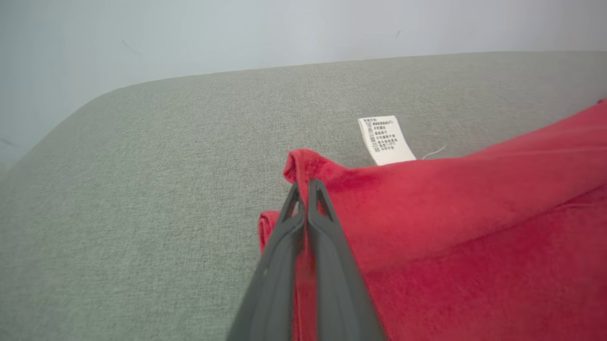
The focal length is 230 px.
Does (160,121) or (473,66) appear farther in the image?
(473,66)

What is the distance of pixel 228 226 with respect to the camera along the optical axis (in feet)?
0.508

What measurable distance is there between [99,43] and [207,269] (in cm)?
61.1

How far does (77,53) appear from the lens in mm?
470

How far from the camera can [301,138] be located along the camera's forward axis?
21.2cm

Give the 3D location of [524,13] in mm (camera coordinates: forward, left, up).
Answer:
(493, -501, 385)

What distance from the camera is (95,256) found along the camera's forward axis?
14.5 cm

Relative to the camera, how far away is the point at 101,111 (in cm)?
30.4

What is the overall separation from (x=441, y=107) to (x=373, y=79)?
96mm

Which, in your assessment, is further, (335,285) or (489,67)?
(489,67)

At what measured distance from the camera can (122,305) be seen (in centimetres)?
12.6

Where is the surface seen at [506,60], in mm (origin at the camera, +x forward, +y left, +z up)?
(330, -299, 181)

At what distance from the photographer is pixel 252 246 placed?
5.71 inches

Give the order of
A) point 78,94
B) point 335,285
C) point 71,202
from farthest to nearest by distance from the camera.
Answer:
point 78,94 → point 71,202 → point 335,285

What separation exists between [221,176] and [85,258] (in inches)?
4.05

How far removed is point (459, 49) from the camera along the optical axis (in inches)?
21.33

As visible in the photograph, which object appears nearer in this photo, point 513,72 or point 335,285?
point 335,285

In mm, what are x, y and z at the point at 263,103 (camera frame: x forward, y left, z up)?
(263, 47, 89)

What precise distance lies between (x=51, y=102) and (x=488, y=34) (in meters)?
1.061

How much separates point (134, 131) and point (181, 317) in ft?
0.699

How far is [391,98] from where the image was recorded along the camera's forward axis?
0.829ft

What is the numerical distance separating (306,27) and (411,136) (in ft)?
1.378

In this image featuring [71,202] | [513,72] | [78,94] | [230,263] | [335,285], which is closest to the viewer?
[335,285]
